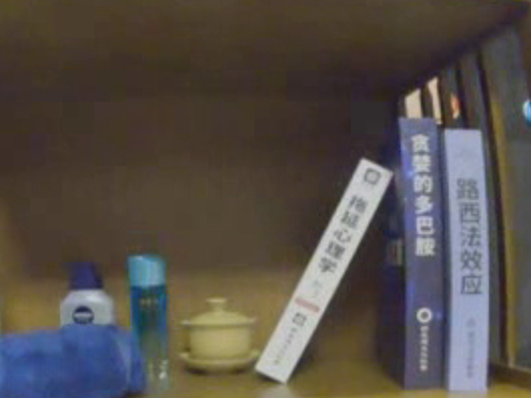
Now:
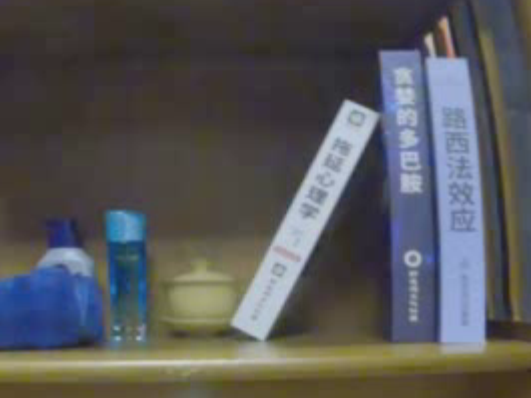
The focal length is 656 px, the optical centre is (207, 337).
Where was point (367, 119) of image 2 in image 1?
[382, 177]
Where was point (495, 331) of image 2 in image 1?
[496, 377]
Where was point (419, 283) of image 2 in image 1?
[430, 336]
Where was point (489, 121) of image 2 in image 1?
[496, 179]
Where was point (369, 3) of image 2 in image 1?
[382, 57]
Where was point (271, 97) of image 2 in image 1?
[273, 133]
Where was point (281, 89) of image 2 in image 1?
[282, 125]
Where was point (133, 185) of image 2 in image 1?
[138, 217]
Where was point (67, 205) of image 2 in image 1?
[79, 241]
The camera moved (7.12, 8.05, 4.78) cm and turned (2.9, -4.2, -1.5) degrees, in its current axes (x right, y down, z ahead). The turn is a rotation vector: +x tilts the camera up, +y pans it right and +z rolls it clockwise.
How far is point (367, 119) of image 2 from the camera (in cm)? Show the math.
Same point in image 1: (382, 177)
Lens distortion: too large to triangulate
Depth ≈ 54.2 cm
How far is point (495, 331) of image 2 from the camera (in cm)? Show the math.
Same point in image 1: (496, 377)
Lens distortion: too large to triangulate
Depth ≈ 48.3 cm
